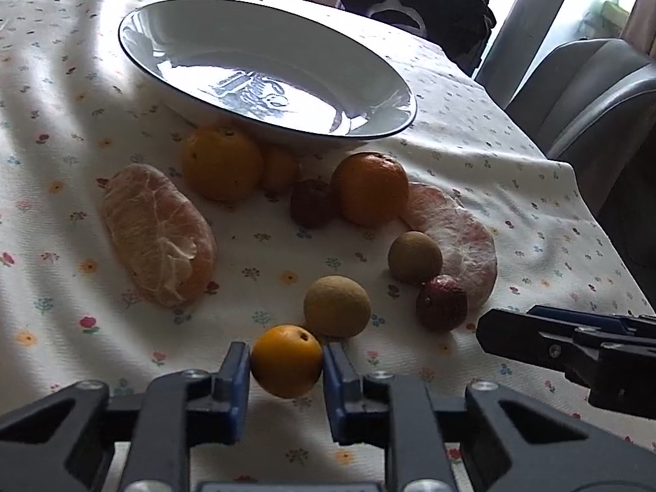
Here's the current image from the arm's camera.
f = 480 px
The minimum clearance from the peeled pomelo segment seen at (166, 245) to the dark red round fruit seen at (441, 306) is 94 mm.
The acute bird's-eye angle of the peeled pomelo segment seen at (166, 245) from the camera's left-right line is 46°.
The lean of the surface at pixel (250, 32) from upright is 57°.
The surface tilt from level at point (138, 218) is 34°.
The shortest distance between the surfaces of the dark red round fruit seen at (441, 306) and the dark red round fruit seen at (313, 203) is 58 mm.
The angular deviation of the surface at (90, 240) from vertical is 90°.
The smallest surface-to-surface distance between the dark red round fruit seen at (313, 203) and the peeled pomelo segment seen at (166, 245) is 58 mm.
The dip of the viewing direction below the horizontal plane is 40°.
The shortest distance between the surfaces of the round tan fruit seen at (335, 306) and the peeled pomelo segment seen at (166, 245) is 39 mm.
